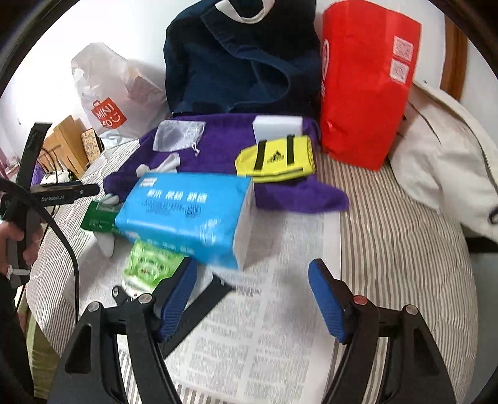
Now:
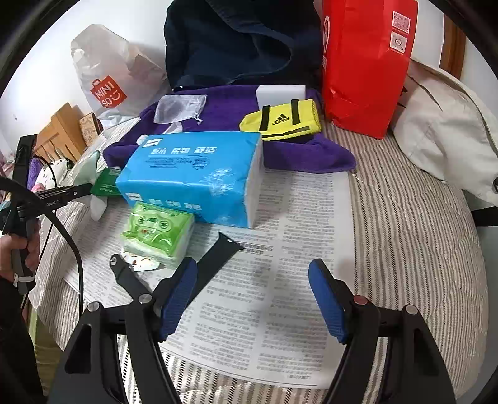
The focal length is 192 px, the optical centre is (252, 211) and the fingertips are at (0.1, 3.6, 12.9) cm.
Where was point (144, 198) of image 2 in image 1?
[142, 237]
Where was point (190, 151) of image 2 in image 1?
[183, 197]
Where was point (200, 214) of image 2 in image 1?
[194, 257]
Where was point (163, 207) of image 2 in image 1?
[161, 248]
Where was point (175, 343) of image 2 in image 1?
[173, 369]
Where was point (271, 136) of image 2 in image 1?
[265, 176]
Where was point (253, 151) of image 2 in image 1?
[242, 199]
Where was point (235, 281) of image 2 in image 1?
[226, 320]
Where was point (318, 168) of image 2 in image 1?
[310, 210]
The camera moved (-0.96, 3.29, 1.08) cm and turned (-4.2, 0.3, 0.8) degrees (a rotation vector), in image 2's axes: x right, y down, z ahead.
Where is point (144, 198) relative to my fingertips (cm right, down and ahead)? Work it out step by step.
In image 1: (142, 237)
Lens distortion: too large to triangulate
Estimated depth ≈ 18.6 cm
Right of the camera ≈ -11.8 cm
Down from the camera ≈ -1.5 cm
From the fingertips = (right, down, depth) - fingertips = (-11.8, -1.5, 18.6) - (0.1, 3.6, 12.9) = (-11.9, -5.1, 5.7) cm
Is that point where the fingertips would close? no
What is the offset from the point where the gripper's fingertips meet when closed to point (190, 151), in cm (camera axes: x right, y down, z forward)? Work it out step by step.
In image 1: (183, 197)
Lens distortion: too large to triangulate
Estimated depth ≈ 18.0 cm
Right of the camera ≈ -6.2 cm
Down from the camera ≈ -6.1 cm
From the fingertips = (right, down, depth) - fingertips = (-6.2, -6.1, 18.0) - (0.1, 3.6, 12.9) = (-6.3, -9.7, 5.1) cm
Is that point where the fingertips would close? no
